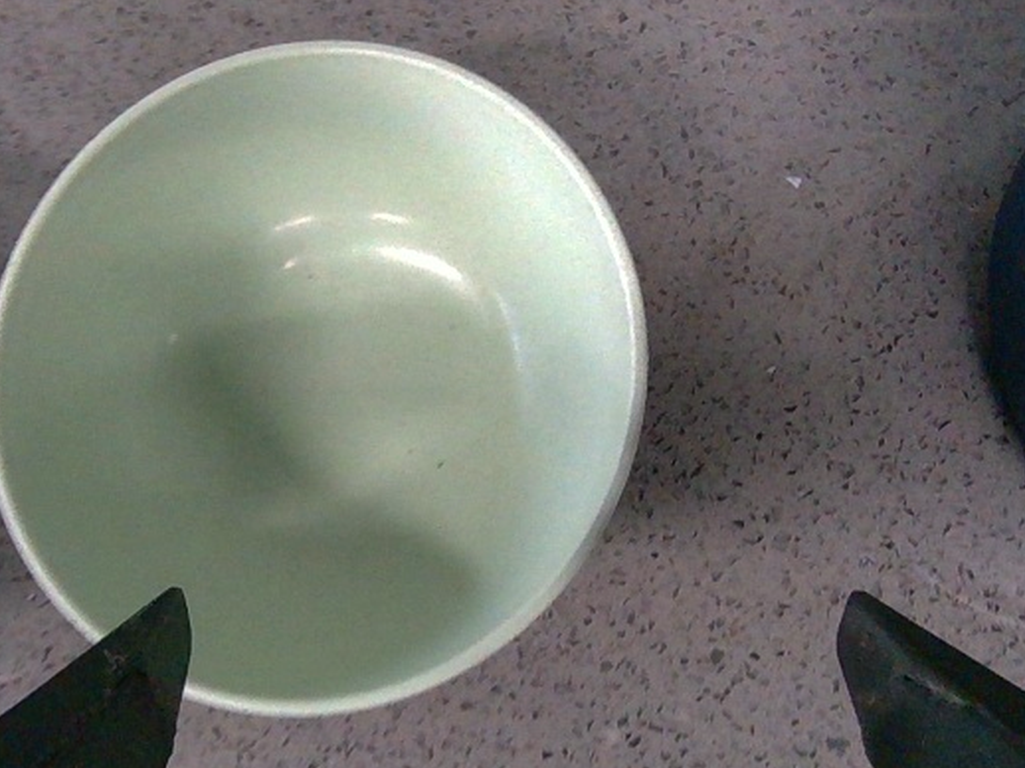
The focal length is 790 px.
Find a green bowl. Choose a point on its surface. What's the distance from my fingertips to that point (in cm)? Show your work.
Where the fingertips would meet: pixel (496, 609), depth ≈ 10.0 cm
Green bowl: pixel (311, 383), depth ≈ 20.8 cm
Forward = object depth − fingertip depth = 20.8 − 10.0 = 10.8 cm
Right of the fingertips ≈ -4.0 cm
Down from the fingertips ≈ -3.6 cm
Straight-line distance = √(forward² + right² + down²) = √(10.8² + (-4.0)² + (-3.6)²) = 12.1 cm
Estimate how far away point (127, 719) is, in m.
0.082
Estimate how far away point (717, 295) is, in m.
0.196
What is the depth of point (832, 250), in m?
0.194
